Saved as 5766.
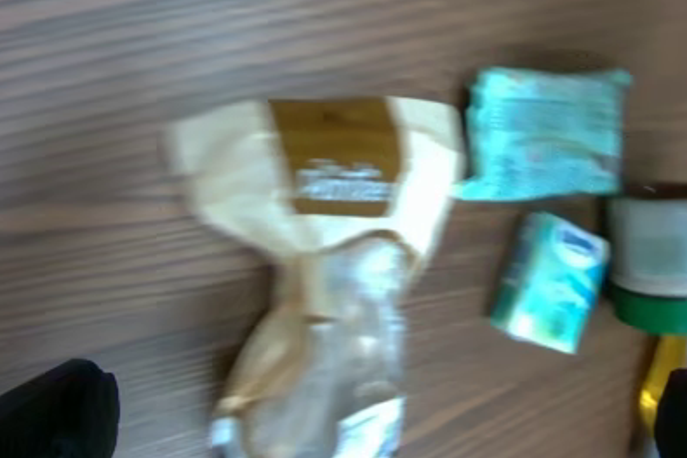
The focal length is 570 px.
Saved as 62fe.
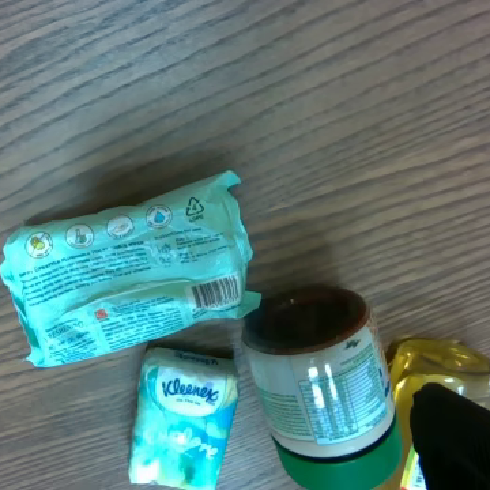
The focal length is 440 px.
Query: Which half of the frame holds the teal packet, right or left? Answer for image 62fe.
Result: Left
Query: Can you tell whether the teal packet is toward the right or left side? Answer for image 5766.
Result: Right
